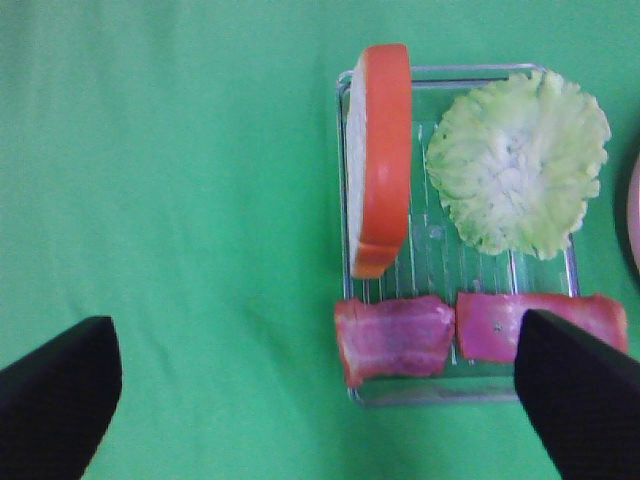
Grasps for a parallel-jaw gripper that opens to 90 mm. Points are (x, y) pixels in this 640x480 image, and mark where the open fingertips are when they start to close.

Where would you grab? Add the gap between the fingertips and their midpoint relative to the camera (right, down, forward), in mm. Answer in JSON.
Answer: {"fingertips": [[422, 373], [427, 421]], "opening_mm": 28, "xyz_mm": [67, 112, 310]}

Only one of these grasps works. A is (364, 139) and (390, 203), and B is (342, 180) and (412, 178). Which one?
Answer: B

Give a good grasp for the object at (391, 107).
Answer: [[332, 166], [421, 167]]

